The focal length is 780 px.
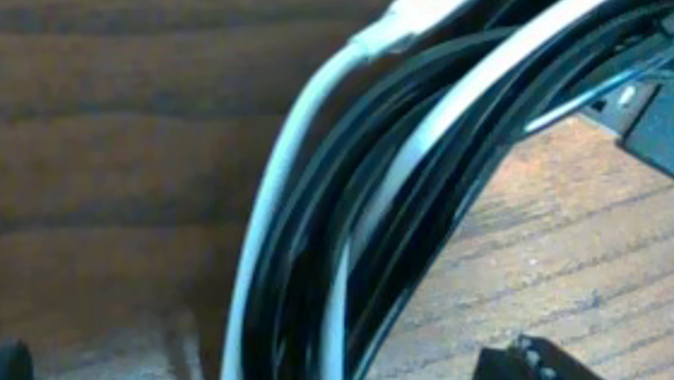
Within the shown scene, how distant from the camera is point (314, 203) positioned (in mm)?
101

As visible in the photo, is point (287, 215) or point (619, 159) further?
point (619, 159)

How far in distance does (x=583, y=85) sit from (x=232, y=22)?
1.91 inches

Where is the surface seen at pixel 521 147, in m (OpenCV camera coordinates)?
(0.030, -0.007, 0.131)

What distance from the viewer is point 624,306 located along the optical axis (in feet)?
0.47

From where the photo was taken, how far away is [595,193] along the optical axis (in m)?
0.14

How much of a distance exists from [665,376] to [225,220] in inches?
3.41

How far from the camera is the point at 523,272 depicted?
13.4 cm

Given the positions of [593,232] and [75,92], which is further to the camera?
[593,232]

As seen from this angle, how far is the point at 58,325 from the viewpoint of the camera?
0.10 meters

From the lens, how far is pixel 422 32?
4.29 inches

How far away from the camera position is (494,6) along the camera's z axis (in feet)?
0.38

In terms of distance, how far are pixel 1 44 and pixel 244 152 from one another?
0.04 meters

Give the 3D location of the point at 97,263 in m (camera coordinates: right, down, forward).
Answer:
(-0.033, 0.010, 0.106)

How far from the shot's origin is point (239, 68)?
11.1cm

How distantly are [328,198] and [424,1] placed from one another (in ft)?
0.10

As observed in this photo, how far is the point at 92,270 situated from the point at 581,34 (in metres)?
0.07

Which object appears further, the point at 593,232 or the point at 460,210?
the point at 593,232

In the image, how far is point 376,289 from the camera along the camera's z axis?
10.6 cm

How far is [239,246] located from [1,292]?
1.31 inches

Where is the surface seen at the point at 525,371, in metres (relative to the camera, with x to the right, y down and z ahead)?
(0.022, 0.021, 0.096)
